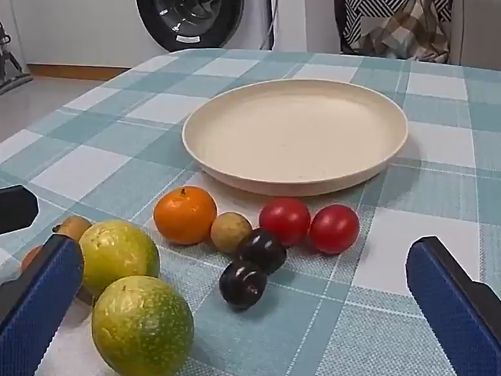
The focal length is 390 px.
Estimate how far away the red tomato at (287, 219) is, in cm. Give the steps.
Physical size ≈ 3.0 cm
Edges: (267, 203), (306, 234)
Size in pixels = √((306 − 267)² + (234 − 203)²) = 50 px
Distance = focal length × physical size ÷ size in pixels = 390 × 3.0 ÷ 50 = 23.4 cm
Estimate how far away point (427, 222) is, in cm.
24.1
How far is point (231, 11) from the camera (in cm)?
133.4
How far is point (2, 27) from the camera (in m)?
2.094
